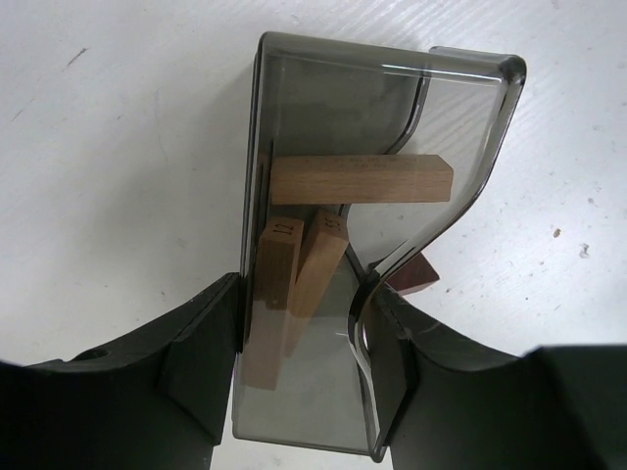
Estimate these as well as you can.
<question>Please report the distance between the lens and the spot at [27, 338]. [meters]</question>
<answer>0.203</answer>
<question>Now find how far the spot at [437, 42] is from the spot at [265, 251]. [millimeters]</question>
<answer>115</answer>
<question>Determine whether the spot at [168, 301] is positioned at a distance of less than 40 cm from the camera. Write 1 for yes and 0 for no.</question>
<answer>1</answer>
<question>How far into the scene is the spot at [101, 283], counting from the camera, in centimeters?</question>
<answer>19.3</answer>
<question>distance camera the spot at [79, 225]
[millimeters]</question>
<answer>177</answer>
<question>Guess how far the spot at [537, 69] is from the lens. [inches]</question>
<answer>6.8</answer>
